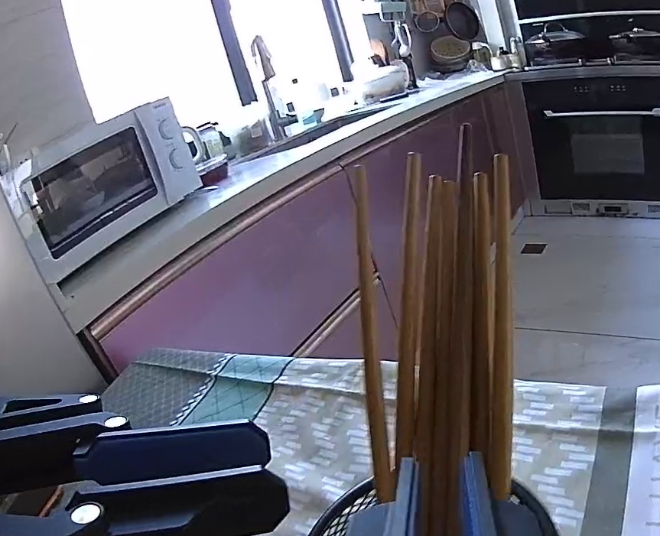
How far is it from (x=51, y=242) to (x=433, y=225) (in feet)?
2.864

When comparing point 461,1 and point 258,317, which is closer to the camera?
point 258,317

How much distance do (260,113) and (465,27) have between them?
1.590 metres

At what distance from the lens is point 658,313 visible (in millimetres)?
1329

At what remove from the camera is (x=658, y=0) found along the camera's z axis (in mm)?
1691

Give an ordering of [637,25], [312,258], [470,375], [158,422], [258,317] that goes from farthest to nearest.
1. [637,25]
2. [312,258]
3. [258,317]
4. [158,422]
5. [470,375]

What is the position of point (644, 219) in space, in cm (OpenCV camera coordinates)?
(151.0, -30.3, 193.7)

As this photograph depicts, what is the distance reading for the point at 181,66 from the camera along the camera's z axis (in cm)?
155.9

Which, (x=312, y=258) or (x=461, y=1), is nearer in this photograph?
(x=312, y=258)

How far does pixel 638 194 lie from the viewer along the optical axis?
6.309 ft

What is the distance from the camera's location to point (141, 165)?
3.106 ft

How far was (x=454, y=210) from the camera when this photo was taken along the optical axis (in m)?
0.155

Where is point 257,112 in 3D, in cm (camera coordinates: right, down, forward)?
(-27.1, -54.9, 158.4)

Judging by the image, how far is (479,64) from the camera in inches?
93.74

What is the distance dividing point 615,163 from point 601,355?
116.3 centimetres

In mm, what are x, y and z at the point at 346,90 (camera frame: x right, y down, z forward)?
(46, -855, 2156)

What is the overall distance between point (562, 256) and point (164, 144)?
1658 mm

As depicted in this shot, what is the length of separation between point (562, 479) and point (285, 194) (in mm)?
875

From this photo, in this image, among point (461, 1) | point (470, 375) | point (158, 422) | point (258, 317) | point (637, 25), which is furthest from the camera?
point (461, 1)

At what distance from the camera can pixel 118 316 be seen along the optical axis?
2.311 ft

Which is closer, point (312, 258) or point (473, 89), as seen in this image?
point (312, 258)

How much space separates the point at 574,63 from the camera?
1859mm

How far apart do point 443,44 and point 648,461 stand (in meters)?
2.714
